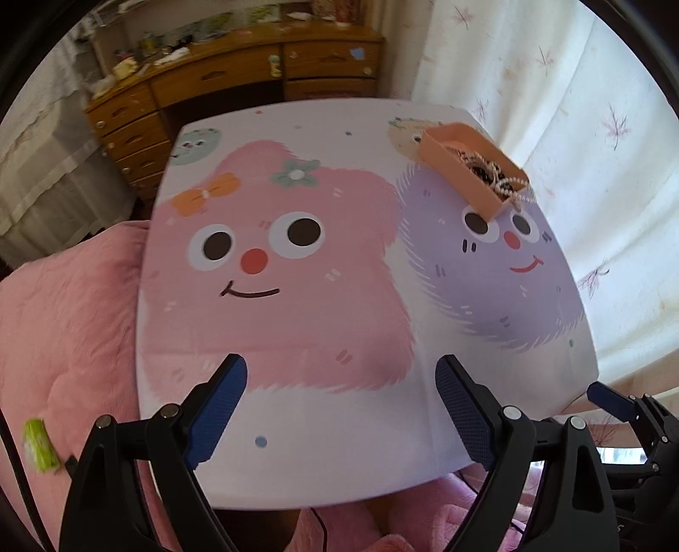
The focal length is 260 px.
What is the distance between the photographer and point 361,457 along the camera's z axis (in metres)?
0.22

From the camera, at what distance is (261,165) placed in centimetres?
35.8

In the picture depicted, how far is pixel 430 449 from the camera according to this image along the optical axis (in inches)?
8.93

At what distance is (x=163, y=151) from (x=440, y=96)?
1.06 meters

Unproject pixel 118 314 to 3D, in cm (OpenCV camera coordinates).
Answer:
(-46.9, 5.5, 40.9)

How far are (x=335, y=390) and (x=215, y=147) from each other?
0.43 metres

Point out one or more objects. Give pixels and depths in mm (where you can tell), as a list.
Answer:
- peach-pink open box (456, 164): 327 mm
- table (297, 467): 216 mm
- wooden drawer desk (238, 81): 648 mm
- pink quilt (64, 331)
- white leaf-print curtain (573, 128)
- white pearl strand (516, 191)

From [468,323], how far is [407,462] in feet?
0.56

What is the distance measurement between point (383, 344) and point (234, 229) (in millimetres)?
230

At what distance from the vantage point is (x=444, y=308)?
0.29 metres

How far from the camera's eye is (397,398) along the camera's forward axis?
0.25 m

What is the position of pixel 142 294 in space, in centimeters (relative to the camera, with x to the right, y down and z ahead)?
(-25.7, 0.9, 27.3)

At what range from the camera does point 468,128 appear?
14.71 inches

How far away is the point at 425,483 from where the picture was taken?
0.21m

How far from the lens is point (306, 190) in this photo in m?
0.34

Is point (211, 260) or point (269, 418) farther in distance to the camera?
point (211, 260)

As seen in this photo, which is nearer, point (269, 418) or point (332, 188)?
point (269, 418)

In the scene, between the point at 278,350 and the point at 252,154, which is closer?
the point at 278,350
